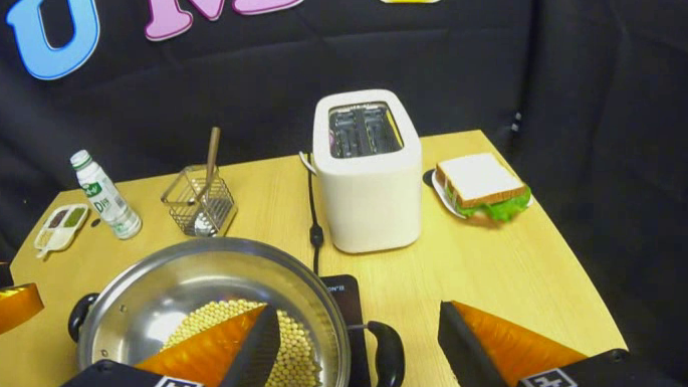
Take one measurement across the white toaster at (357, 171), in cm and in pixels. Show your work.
True size ~ 12.3 cm
Edge pixels: (318, 177), (422, 163)
Apparent size = sqrt((422 - 318)**2 + (177 - 163)**2) = 105 px
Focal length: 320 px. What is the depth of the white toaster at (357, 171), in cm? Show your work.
Depth = focal length * true size / apparent size = 320 * 12.3 / 105 = 37.5 cm
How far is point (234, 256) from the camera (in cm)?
30.2
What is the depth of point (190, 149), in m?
0.82
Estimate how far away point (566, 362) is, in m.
0.07
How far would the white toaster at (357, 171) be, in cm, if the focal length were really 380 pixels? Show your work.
Depth = focal length * true size / apparent size = 380 * 12.3 / 105 = 44.5 cm
